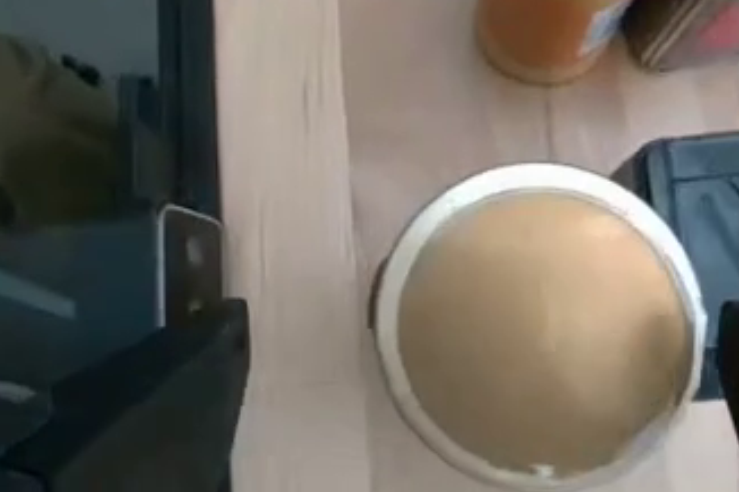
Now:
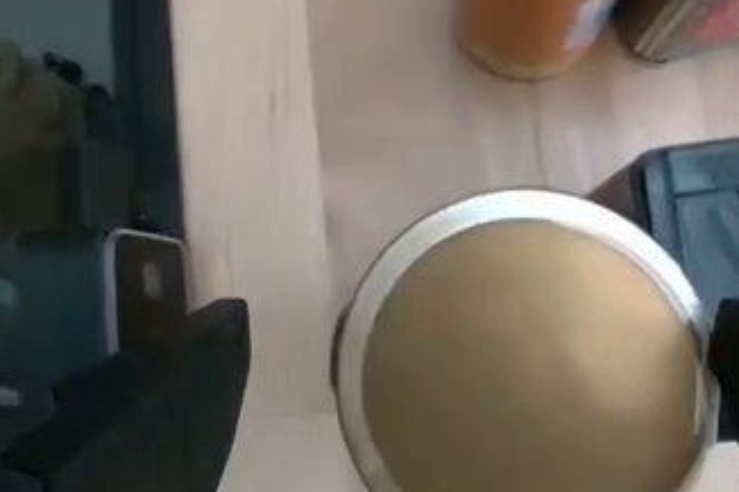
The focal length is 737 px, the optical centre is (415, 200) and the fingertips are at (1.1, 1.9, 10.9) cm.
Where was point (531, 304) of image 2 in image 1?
[544, 263]
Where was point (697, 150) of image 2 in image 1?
[694, 141]
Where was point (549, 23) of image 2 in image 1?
[564, 31]
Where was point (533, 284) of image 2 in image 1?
[546, 249]
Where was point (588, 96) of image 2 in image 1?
[598, 101]
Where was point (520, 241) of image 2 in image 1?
[536, 208]
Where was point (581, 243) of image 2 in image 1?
[590, 211]
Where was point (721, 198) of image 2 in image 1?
[714, 184]
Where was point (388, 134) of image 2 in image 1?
[412, 129]
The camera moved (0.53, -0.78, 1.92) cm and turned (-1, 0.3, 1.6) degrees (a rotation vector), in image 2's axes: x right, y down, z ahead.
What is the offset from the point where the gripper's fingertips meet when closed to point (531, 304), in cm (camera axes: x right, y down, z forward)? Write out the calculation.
In image 1: (544, 263)
Lens distortion: small
With the camera's turn undone = (544, 263) rotated by (1, -0.3, -1.6) degrees = (541, 246)
Parallax in y = 246 - 304 = -58 px
Pixels from centre = 246 - 200 = 46 px
Depth = (focal length · move down - pixels from centre · move ahead) / parallax = (737 · (-0.78) - 46 · 1.92) / (-58) = (-574.86 - 88.32) / (-58) = -663.18 / (-58) = 11.4 cm
Right of the camera = (x - centre x) · depth / focal length = (531 - 415) · 11.4 / 737 = 1.8 cm
Down from the camera = (y - centre y) · depth / focal length = (304 - 200) · 11.4 / 737 = 1.6 cm
From the fingertips = (right, down, depth) - fingertips = (1.8, 1.6, 11.4) - (1.1, 1.9, 10.9) = (0.7, -0.3, 0.5) cm
Between the fingers? maybe
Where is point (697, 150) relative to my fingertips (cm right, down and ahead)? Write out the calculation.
In image 1: (694, 141)
Lens distortion: small
With the camera's turn undone = (694, 141) rotated by (1, -0.3, -1.6) degrees = (688, 120)
Parallax in y = 120 - 150 = -30 px
Pixels from centre = 120 - 200 = -80 px
Depth = (focal length · move down - pixels from centre · move ahead) / parallax = (737 · (-0.78) - (-80) · 1.92) / (-30) = (-574.86 - (-153.6)) / (-30) = -421.26 / (-30) = 14.0 cm
Right of the camera = (x - centre x) · depth / focal length = (697 - 415) · 14.0 / 737 = 5.4 cm
Down from the camera = (y - centre y) · depth / focal length = (150 - 200) · 14.0 / 737 = -0.9 cm
From the fingertips = (right, down, depth) - fingertips = (5.4, -0.9, 14.0) - (1.1, 1.9, 10.9) = (4.3, -2.8, 3.1) cm
Between the fingers? no
